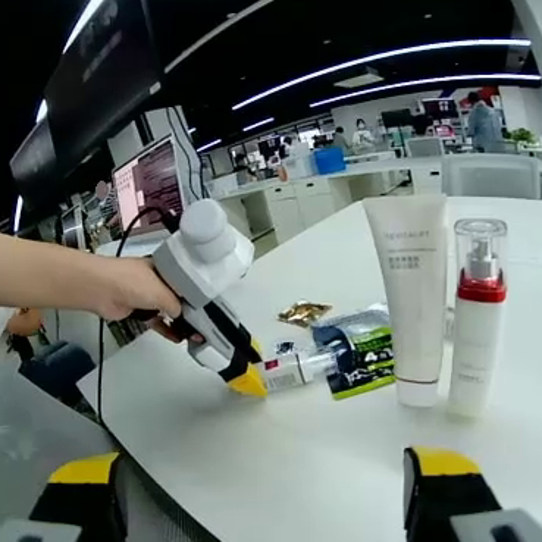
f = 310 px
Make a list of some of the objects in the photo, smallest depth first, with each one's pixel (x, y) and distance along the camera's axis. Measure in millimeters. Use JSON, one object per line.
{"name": "white red pump bottle", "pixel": [482, 288], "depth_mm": 165}
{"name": "white squeeze tube", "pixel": [409, 232], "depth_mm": 189}
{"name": "gold foil wrapper", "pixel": [301, 313], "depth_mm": 476}
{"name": "computer monitor", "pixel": [152, 178], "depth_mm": 661}
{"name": "gray mesh chair", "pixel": [482, 175], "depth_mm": 898}
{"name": "white cabinet", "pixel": [426, 176], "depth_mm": 1893}
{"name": "white cabinet", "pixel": [315, 185], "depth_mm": 2576}
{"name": "gray mesh chair", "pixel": [416, 146], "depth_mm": 2634}
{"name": "blue box", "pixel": [331, 159], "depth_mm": 2641}
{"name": "white cabinet", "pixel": [315, 209], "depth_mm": 2704}
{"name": "white cabinet", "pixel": [287, 190], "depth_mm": 2801}
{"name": "white cabinet", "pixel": [285, 213], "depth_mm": 2967}
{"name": "computer monitor", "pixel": [422, 122], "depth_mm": 3492}
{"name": "computer monitor", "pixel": [401, 118], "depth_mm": 3716}

